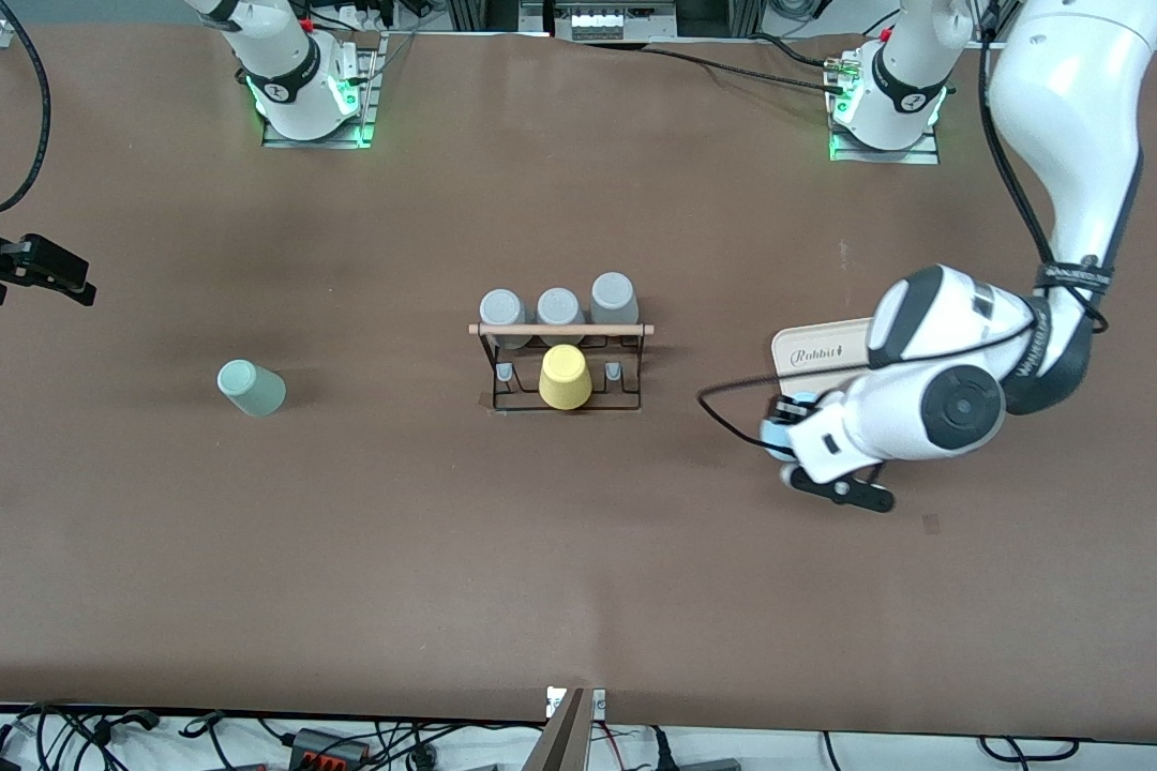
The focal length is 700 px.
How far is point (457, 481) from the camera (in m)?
1.070
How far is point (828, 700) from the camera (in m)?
0.968
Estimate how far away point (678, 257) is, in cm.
119.3
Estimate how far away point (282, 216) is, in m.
1.221
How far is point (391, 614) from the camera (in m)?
1.008
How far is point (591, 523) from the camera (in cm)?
104.7
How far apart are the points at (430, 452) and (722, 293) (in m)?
0.544
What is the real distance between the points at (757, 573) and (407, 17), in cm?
207.4
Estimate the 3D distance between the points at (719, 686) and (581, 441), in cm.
40.3
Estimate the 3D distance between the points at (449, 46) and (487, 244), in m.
0.440
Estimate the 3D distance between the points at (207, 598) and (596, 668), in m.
0.571
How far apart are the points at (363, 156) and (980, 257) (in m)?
1.092
